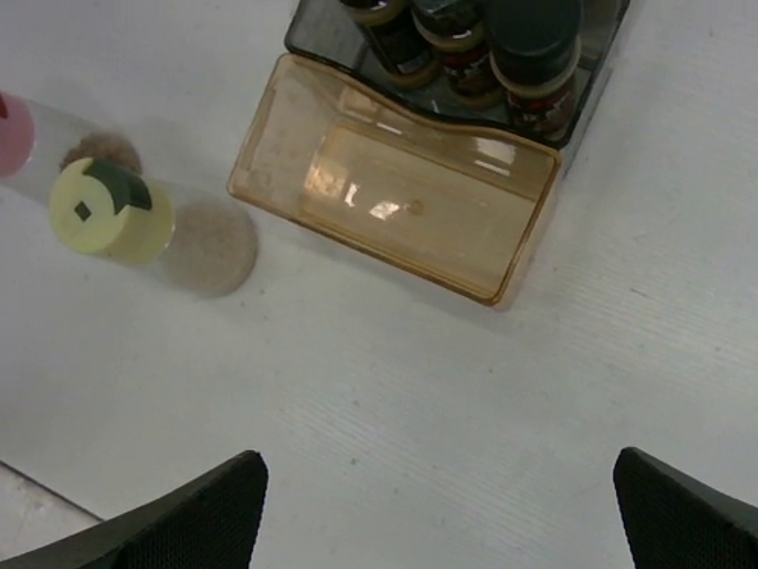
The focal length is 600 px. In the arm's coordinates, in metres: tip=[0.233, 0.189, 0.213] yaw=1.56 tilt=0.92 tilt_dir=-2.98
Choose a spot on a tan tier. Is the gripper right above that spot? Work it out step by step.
Tan tier: pixel (404, 191)
Spot straight below the gripper: (524, 413)
Offset right in the image ≈ -0.070 m
Offset up in the image ≈ 0.133 m
Image right, in the arm's axes = (cos(yaw), sin(yaw)) = (cos(1.56), sin(1.56)) = (0.011, 1.000)
Image up, in the arm's axes = (-sin(yaw), cos(yaw)) = (-1.000, 0.011)
Move = offset right × image right + offset up × image up = -0.070 × (0.011, 1.000) + 0.133 × (-1.000, 0.011) = (-0.134, -0.069) m
New position = tip + move = (0.233, 0.189) + (-0.134, -0.069) = (0.099, 0.120) m
Distance to move = √((-0.134)² + (-0.069)²) = 0.151 m
Lined up (within 0.02 m)? 0.151 ≥ 0.02, so no
